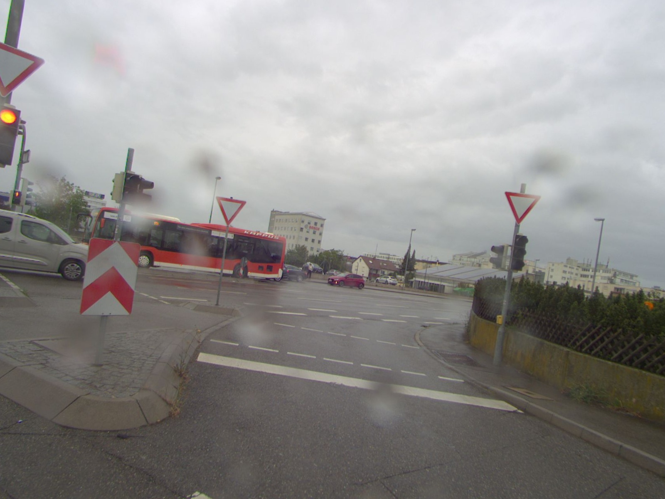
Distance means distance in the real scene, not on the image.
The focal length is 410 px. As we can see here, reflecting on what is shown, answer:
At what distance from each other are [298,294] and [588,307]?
51.9 feet

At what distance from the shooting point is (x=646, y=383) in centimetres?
646

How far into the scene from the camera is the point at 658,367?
6788 mm

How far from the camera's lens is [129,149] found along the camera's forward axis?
326 inches

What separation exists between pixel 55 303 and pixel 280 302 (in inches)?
369

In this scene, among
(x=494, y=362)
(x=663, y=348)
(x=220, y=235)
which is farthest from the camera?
(x=220, y=235)

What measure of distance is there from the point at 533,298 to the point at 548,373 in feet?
7.31

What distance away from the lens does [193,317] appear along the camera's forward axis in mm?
10097

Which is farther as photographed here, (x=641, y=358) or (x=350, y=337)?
(x=350, y=337)

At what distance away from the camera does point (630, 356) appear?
23.4 ft

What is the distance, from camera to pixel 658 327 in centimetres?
690

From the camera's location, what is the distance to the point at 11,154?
19.9 ft

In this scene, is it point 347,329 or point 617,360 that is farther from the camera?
point 347,329

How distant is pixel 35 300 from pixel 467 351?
35.7ft

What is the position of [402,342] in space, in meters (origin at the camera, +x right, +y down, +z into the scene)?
(1.99, 2.56, 11.70)

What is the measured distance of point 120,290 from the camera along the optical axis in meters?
4.23

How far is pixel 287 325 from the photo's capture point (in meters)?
10.9

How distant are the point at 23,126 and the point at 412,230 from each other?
50.4 metres

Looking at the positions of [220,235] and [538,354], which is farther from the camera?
[220,235]

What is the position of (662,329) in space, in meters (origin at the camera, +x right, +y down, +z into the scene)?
(5.41, 1.27, 6.71)

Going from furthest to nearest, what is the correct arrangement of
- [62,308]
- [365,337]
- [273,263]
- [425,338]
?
[273,263], [425,338], [365,337], [62,308]

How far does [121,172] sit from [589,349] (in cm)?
966

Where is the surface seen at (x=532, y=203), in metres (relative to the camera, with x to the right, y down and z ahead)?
(4.76, -1.06, 9.83)
